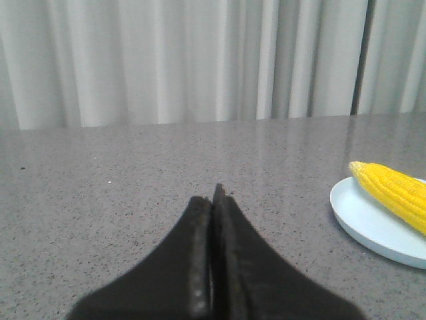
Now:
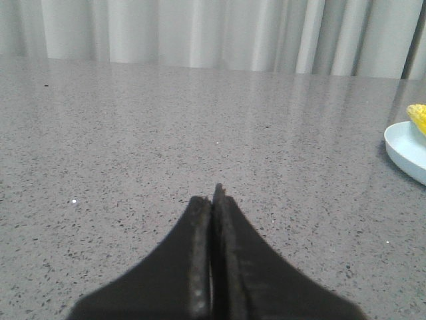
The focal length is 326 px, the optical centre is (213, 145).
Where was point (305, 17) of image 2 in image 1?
[259, 71]
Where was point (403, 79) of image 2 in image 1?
[352, 114]
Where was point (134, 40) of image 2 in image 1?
[103, 105]
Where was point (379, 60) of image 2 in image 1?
[329, 100]
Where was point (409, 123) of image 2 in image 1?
[351, 178]
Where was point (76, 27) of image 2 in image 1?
[45, 98]
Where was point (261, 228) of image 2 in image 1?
hidden
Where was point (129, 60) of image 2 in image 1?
[100, 123]
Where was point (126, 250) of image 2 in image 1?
out of view
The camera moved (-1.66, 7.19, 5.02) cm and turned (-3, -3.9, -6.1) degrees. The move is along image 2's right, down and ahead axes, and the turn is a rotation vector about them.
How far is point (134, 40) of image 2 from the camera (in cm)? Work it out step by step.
Match in image 1: (103, 105)
Lens distortion: small
Without the rotation = (103, 105) rotated by (3, 3.9, 6.1) degrees = (132, 78)
Parallax in y = 78 - 40 = 38 px
Pixels from centre = 78 - 145 = -67 px
Depth = (focal length · move down - pixels from centre · move ahead) / parallax = (326 · 7.19 - (-67) · 5.02) / 38 = (2343.94 - (-336.34)) / 38 = 2680.28 / 38 = 70.5 cm
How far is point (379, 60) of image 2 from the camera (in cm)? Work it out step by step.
Match in image 1: (329, 100)
Lens distortion: small
Without the rotation = (329, 100) rotated by (3, 3.9, 6.1) degrees = (361, 95)
Parallax in y = 95 - 60 = 35 px
Pixels from centre = 95 - 145 = -50 px
Depth = (focal length · move down - pixels from centre · move ahead) / parallax = (326 · 7.19 - (-50) · 5.02) / 35 = (2343.94 - (-251)) / 35 = 2594.94 / 35 = 74.1 cm
